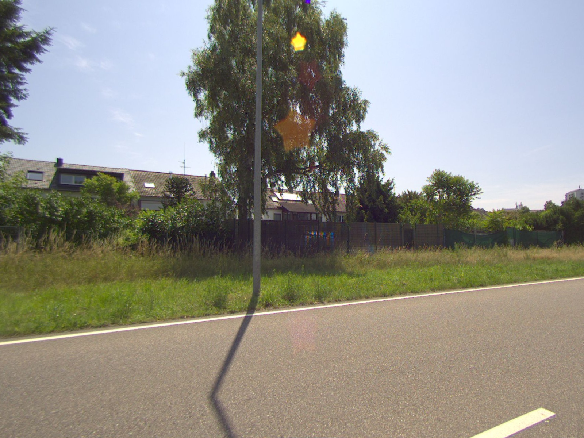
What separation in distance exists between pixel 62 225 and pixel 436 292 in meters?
15.1

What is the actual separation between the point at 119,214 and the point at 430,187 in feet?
69.3

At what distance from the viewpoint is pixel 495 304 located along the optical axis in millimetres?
6835

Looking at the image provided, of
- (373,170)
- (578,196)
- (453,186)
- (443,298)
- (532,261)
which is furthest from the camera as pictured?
(578,196)

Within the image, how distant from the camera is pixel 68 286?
797 centimetres

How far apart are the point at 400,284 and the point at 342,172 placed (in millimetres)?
10721

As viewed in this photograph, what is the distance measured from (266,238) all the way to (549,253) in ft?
48.4

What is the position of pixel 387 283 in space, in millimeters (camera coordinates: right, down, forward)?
(2270, 1471, 8375)

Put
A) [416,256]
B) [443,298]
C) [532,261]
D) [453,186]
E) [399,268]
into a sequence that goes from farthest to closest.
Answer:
[453,186], [532,261], [416,256], [399,268], [443,298]

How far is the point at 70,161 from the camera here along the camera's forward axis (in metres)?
46.7

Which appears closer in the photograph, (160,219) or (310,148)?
(160,219)

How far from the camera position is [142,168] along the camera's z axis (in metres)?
51.1

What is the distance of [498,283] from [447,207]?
1615 centimetres

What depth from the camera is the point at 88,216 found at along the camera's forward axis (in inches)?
638

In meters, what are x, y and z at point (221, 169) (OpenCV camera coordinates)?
(-4.36, -2.98, 22.83)

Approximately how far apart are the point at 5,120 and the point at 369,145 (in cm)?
1958

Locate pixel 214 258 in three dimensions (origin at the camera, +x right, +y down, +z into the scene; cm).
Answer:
(-239, 119, 1134)

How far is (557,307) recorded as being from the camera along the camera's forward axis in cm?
643

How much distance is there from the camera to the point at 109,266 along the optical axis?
9.28 meters

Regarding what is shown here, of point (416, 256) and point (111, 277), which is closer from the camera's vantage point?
point (111, 277)

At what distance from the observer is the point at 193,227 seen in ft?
58.2

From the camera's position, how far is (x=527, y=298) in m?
7.34

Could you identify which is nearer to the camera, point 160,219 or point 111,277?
point 111,277
